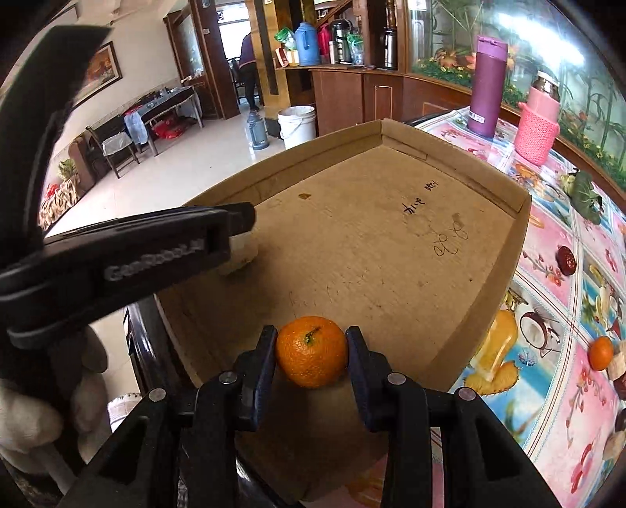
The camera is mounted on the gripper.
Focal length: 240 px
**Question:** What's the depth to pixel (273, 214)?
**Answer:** 20.5 centimetres.

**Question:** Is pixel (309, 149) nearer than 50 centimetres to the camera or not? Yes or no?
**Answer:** Yes.

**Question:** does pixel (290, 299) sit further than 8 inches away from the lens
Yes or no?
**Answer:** No.

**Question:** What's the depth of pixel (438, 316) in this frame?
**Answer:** 13.4 centimetres.

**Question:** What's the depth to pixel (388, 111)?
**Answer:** 118.2 centimetres.

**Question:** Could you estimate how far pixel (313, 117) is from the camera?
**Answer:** 156.3 centimetres.

